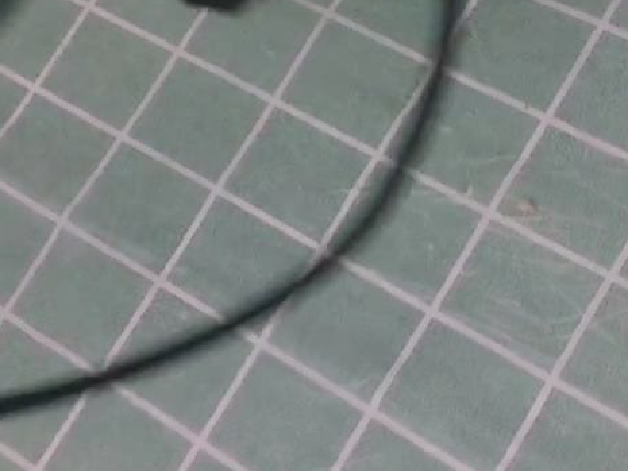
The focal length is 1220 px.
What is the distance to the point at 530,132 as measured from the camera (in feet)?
1.402

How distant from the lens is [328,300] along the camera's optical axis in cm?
43.6

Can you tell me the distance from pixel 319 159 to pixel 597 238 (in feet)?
0.354

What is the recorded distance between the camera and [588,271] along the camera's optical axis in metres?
0.406

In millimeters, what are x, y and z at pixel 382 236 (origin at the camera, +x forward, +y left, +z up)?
(435, -25, 0)

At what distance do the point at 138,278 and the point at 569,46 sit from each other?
0.181m

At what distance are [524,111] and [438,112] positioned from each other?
3.2cm

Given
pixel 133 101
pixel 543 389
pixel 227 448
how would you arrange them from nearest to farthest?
pixel 543 389, pixel 227 448, pixel 133 101

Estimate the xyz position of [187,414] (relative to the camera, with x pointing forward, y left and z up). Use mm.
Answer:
(442, 45, -64)

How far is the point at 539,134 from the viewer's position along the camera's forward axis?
0.426 m

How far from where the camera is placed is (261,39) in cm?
47.7

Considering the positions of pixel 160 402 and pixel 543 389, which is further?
pixel 160 402

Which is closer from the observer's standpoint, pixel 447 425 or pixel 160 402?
pixel 447 425

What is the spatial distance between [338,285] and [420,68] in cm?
8.7

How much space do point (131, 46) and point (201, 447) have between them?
0.166 metres

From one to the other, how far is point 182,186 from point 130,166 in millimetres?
25

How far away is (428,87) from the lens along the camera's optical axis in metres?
0.446

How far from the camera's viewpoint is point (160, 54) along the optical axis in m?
0.491

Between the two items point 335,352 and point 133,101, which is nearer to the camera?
point 335,352

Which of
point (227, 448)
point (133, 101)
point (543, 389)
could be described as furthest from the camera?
point (133, 101)

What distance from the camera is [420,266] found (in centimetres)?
42.7

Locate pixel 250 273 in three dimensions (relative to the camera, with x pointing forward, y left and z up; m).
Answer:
(0.449, 0.023, -0.014)

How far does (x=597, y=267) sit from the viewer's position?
40.5cm
